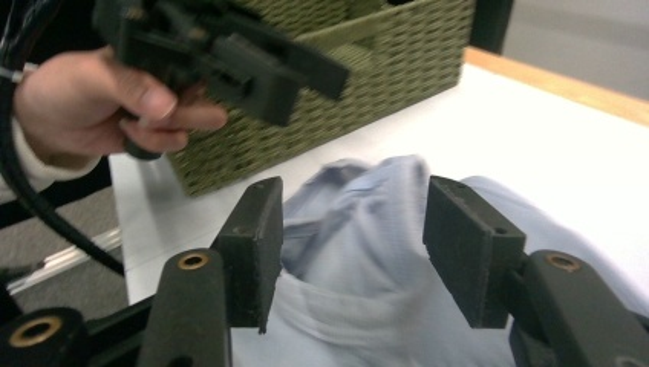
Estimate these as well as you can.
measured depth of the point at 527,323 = 65 millimeters
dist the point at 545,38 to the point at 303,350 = 1865 millimeters
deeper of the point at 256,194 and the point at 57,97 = the point at 57,97
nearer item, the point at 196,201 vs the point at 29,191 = the point at 29,191
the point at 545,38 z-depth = 1539 millimeters
